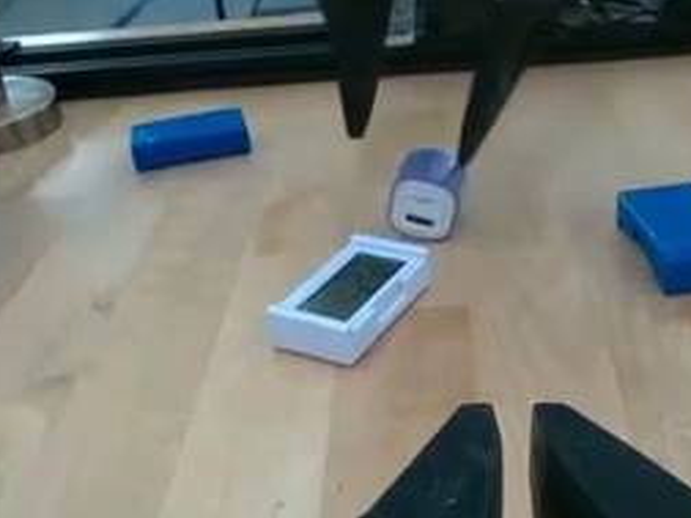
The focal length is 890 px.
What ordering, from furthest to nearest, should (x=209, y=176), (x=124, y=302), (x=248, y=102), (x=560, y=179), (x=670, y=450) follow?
1. (x=248, y=102)
2. (x=209, y=176)
3. (x=560, y=179)
4. (x=124, y=302)
5. (x=670, y=450)

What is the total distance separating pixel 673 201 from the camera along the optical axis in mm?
350

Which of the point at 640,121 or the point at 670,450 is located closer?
the point at 670,450

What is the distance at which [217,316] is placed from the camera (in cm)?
34.5

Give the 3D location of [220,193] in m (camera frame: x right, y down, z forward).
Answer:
(-0.060, -0.032, 0.446)

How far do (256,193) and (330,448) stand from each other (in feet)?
0.64

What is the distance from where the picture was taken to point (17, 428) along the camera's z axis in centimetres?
29.9

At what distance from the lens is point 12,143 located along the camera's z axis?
1.727ft

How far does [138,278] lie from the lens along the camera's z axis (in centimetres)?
37.9

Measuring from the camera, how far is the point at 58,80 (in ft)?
1.98

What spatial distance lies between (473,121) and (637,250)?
86mm

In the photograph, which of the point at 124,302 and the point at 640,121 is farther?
the point at 640,121

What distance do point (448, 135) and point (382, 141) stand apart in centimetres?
3.6

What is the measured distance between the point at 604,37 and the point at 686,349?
31.5 cm

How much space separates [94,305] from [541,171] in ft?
0.70

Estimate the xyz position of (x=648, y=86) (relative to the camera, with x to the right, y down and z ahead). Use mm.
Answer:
(177, -101, 508)

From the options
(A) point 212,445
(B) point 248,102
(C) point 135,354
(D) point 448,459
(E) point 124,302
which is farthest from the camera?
(B) point 248,102

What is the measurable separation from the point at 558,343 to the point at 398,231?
0.348 feet

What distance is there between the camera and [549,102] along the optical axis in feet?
1.65

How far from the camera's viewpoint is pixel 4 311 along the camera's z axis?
0.37 metres

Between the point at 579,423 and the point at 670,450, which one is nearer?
the point at 579,423

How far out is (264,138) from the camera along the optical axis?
503 millimetres

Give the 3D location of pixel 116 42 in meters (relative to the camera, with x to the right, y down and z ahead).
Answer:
(-0.159, -0.152, 0.644)
